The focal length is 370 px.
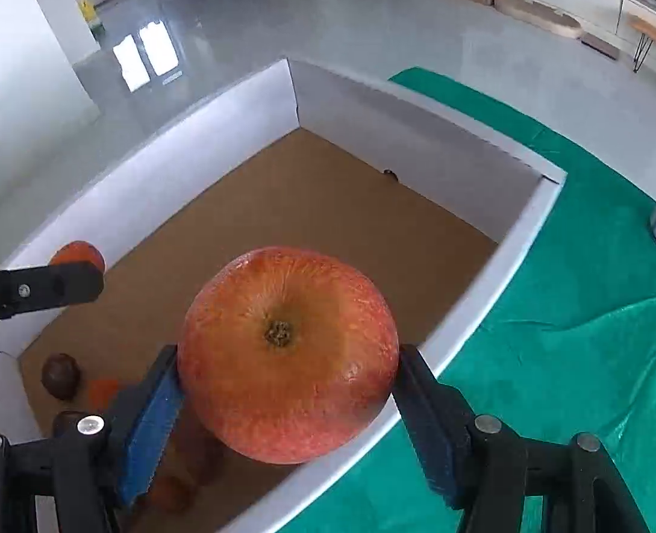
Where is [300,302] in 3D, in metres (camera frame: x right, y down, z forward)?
(-0.006, 0.008, 0.087)

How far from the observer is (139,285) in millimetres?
330

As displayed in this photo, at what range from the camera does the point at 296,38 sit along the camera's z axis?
178.7cm

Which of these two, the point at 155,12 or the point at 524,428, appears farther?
the point at 155,12

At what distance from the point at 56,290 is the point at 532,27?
259.5cm

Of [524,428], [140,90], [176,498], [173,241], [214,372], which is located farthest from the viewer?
[140,90]

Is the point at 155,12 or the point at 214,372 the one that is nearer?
the point at 214,372

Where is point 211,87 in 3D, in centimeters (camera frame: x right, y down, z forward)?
(-55.5, -88.1, 159.9)

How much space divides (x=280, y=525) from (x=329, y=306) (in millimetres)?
121

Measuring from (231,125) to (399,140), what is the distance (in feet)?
0.560

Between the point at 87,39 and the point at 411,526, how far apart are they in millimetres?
3452

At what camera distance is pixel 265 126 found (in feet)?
1.274

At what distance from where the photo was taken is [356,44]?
1669mm

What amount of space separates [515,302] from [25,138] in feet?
6.872

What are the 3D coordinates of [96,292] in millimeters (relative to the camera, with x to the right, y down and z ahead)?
(-99, 12, 138)

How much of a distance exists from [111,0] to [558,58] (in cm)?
493.5

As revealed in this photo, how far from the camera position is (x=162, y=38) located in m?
2.127

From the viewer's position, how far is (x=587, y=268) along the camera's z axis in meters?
0.298

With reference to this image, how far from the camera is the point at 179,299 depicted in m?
0.318

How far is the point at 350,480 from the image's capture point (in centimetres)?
23.3

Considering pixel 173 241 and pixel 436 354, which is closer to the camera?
pixel 436 354

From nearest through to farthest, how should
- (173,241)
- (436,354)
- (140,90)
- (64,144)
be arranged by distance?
(436,354) < (173,241) < (64,144) < (140,90)

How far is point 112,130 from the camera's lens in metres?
1.529
